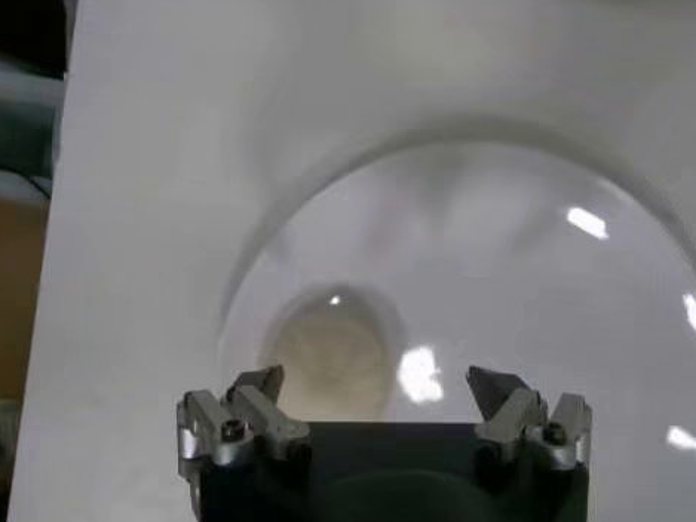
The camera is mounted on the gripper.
Is it the spot at pixel (649, 209) or the spot at pixel (563, 500) that's closer to the camera? Format: JSON
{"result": "spot at pixel (563, 500)"}

Please verify whether the lens is less than 10 in from the bun near (328, 355). Format: JSON
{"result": false}

How far is the spot at pixel (355, 279) from me, looking through this camera (inches)? Format: JSON
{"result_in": 12.3}

Relative to the camera, is the spot at pixel (8, 432) farther off than the spot at pixel (618, 186)? Format: JSON
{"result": true}

Work out how far the spot at pixel (97, 500) is from the camera's viewpoint. Use inches. Format: JSON
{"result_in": 12.7}

